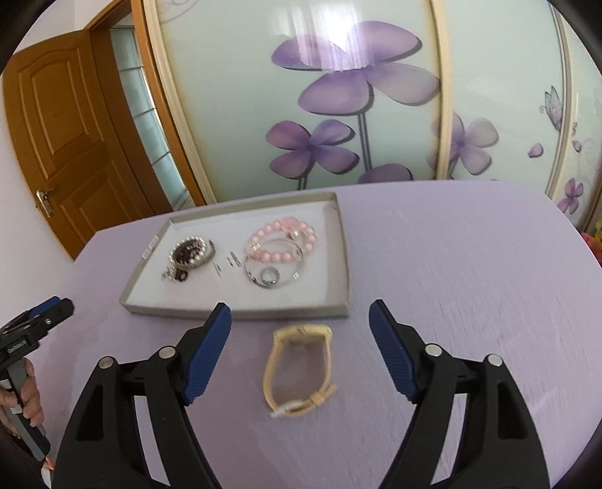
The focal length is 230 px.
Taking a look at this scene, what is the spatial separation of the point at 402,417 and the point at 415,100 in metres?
0.733

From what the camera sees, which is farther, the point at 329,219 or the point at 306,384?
the point at 329,219

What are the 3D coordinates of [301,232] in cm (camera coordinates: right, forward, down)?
(0.2, 30.2, -1.6)

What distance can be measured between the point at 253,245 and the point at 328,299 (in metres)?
0.128

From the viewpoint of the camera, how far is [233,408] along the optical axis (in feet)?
0.523

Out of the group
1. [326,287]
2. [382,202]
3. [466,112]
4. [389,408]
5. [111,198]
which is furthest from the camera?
[111,198]

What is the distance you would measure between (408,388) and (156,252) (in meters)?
0.385

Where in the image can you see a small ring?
(270, 277)

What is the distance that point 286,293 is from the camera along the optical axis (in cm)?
24.5

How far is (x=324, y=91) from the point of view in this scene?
0.544 metres

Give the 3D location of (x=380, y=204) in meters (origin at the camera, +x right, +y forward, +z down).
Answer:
(0.122, 0.335, -0.061)

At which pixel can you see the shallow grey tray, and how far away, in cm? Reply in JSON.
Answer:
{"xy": [241, 312], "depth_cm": 21.1}

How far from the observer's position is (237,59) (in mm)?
476

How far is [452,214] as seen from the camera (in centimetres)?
29.1

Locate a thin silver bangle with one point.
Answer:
[297, 271]

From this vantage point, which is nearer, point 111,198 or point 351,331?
point 351,331

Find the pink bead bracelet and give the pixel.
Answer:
(282,241)

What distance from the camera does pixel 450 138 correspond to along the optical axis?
57.5 cm

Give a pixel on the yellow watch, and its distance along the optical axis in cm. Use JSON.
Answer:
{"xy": [301, 371], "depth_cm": 18.1}

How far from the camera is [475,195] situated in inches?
12.35

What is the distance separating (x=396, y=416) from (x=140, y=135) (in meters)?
2.303

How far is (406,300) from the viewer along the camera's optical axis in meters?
0.212
